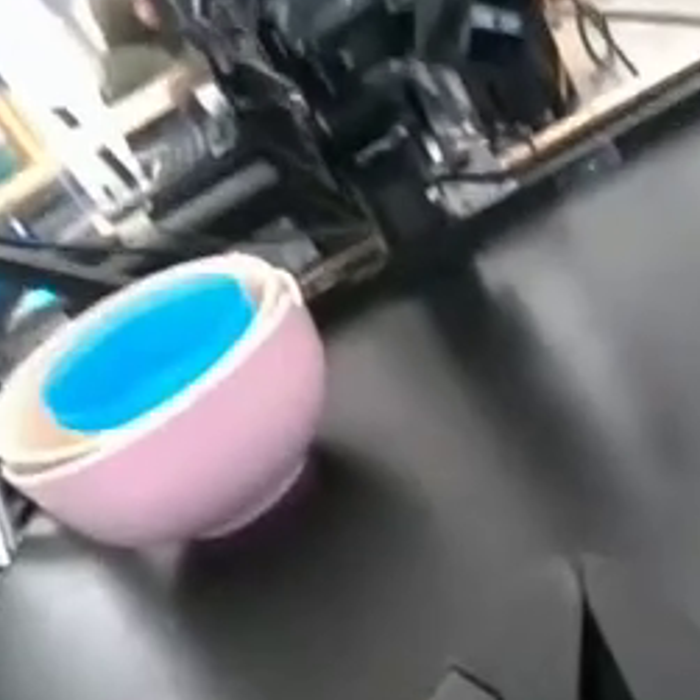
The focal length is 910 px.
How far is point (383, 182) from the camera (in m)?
0.677
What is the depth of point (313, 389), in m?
0.512
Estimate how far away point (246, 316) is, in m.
0.527
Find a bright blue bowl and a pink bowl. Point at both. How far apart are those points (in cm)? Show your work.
Bright blue bowl: pixel (151, 352), depth ≈ 56.2 cm
Pink bowl: pixel (193, 469), depth ≈ 45.4 cm
Gap in the image plane ≈ 9.1 cm
Depth gap = 56.2 - 45.4 = 10.8 cm
Distance = sqrt(gap in the image plane^2 + depth gap^2) = sqrt(9.1^2 + 10.8^2) = 14.1 cm
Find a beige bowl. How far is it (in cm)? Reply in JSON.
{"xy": [20, 402], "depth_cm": 52.1}
